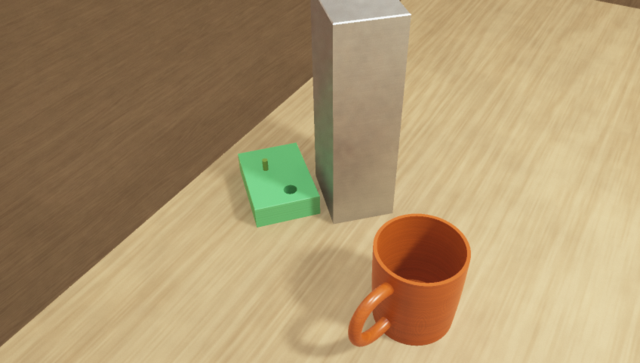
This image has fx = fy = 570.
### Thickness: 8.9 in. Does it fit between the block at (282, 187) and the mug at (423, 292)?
no

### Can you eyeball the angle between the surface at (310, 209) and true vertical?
~0 degrees

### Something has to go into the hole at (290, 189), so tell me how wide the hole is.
~0.5 in

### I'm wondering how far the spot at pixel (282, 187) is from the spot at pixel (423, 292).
~8.1 in

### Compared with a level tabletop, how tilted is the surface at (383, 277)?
~90 degrees

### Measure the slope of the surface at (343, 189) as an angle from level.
~90 degrees

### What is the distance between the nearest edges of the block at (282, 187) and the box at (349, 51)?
~0.3 in

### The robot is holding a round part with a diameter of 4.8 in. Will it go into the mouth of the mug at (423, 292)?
no

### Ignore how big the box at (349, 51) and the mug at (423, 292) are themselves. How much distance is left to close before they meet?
~3.0 in

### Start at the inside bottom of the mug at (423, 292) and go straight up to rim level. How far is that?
~2.9 in

